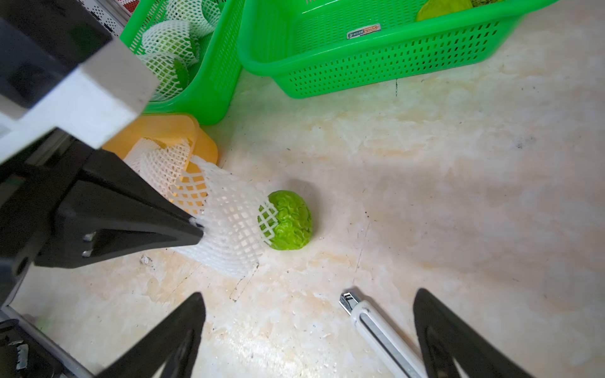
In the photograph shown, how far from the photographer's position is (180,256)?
1.081 feet

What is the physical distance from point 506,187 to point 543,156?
50 millimetres

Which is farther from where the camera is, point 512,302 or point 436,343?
point 512,302

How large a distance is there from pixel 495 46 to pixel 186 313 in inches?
15.03

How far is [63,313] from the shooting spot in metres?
0.364

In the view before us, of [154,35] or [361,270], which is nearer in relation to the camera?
[361,270]

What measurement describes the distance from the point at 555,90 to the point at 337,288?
332 millimetres

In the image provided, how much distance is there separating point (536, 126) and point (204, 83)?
426 mm

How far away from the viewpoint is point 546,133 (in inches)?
9.21

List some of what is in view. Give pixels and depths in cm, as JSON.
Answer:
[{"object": "desk", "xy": [426, 196], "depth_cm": 25.1}, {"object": "custard apple", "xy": [292, 222], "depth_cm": 23.5}, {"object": "knife", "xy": [377, 323], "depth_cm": 21.6}]

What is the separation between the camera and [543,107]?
243mm

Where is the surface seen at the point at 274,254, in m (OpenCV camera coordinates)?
(-0.041, 0.086, 0.284)

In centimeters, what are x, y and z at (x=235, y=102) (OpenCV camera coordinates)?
(-13.2, -14.9, 40.6)

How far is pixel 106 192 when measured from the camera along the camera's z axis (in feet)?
0.398

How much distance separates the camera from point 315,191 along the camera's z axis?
0.296 metres

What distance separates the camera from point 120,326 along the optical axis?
0.321 metres

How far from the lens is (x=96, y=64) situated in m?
0.074

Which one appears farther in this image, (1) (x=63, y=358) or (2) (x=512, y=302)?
(1) (x=63, y=358)
